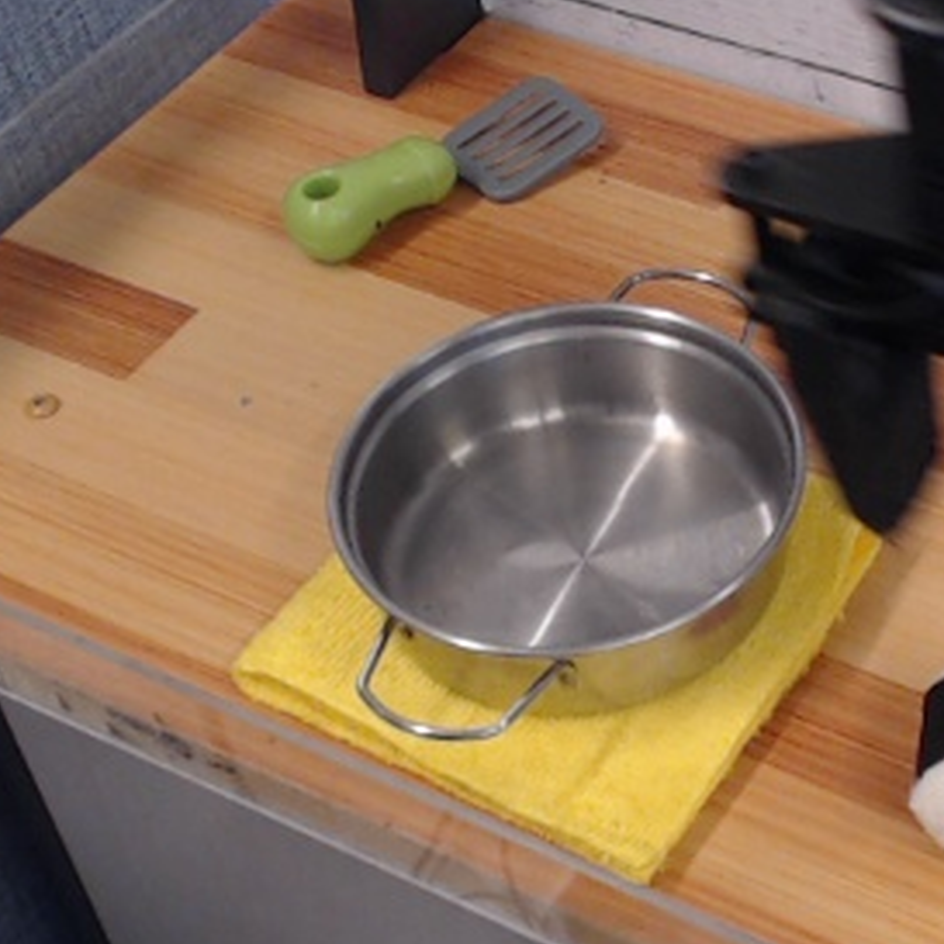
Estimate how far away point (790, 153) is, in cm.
33.5
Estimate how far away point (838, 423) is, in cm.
34.4
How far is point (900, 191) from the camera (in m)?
0.323
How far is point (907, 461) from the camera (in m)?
0.364
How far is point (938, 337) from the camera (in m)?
0.334
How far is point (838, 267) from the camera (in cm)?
33.3
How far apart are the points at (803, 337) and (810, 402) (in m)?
0.014
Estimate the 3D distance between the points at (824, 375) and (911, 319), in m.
0.016
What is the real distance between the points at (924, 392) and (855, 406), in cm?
3.0
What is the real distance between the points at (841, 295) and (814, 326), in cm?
0.8
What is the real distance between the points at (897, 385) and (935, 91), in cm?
7.2
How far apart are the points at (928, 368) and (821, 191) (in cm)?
5.0
